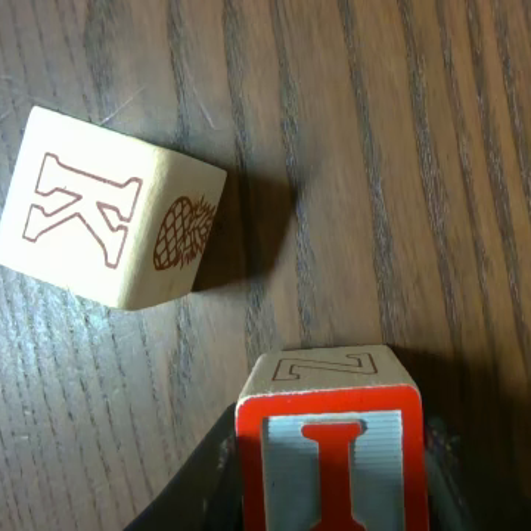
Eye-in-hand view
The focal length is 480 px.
[request] How much jaw opening does the block at x=109, y=208 require? Roughly is fine.
[reply] 37 millimetres
